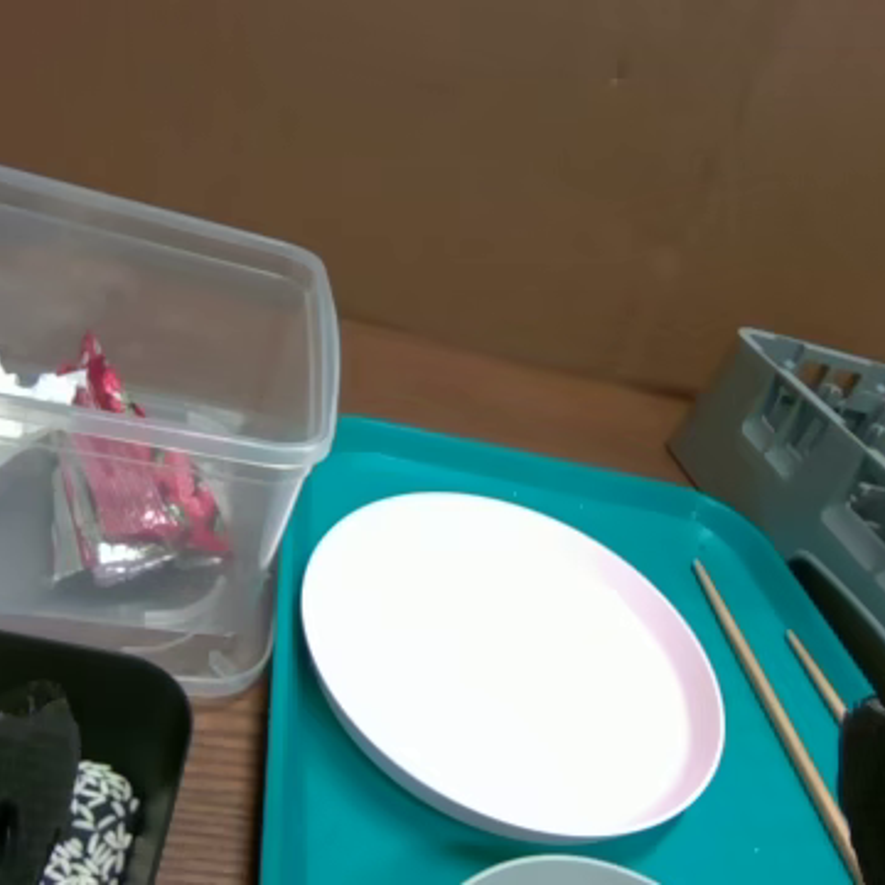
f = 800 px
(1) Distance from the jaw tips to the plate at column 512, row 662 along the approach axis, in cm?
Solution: about 20.1 cm
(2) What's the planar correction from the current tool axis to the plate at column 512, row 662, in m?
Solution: 0.022 m to the right, then 0.167 m down
